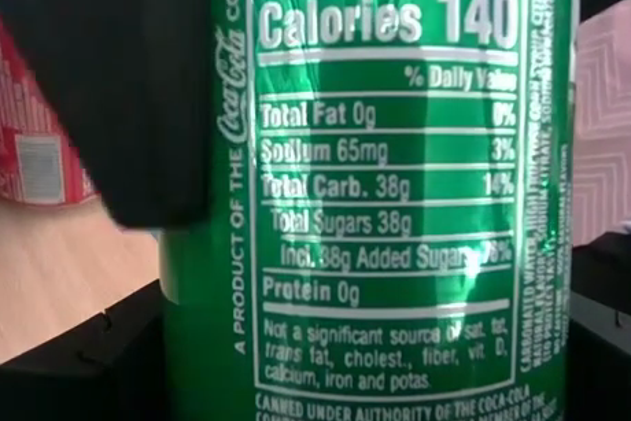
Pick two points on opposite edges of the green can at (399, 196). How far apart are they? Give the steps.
Physical size ≈ 5.1 cm
Opposite edges: (213, 196), (569, 196)
Apparent size = 569 − 213 = 356 px
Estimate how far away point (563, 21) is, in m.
0.061
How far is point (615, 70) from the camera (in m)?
2.034
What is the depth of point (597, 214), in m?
2.103
